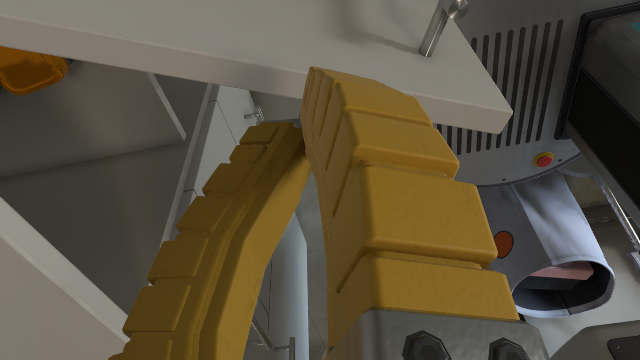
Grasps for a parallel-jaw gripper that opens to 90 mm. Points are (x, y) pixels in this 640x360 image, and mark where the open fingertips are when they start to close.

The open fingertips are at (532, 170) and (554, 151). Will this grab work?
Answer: Yes

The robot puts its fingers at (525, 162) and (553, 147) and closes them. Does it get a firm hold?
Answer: No

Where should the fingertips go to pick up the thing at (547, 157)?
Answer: [[532, 166], [556, 154]]

